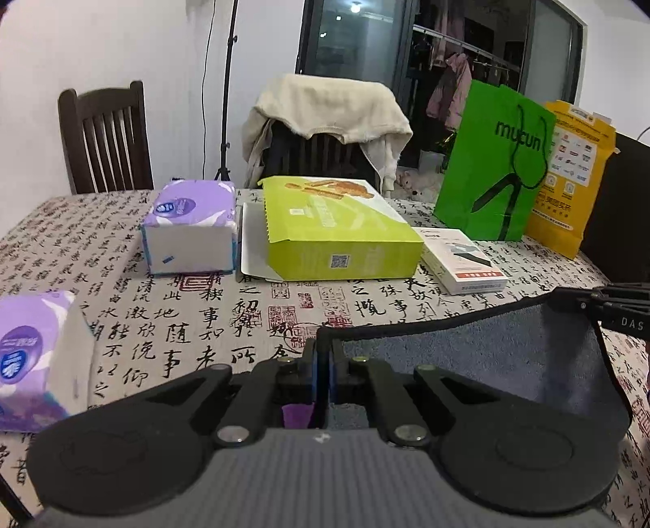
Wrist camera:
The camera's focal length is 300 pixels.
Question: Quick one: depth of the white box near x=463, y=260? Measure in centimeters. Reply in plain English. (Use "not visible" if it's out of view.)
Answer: The camera is 36.0cm from the white box near x=463, y=260.

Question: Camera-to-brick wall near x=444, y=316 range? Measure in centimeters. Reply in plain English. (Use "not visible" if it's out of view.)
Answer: not visible

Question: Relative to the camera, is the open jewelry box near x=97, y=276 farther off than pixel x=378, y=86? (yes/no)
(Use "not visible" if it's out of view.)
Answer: not visible

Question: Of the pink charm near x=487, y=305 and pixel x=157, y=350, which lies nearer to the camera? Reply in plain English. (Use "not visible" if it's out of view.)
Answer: not visible

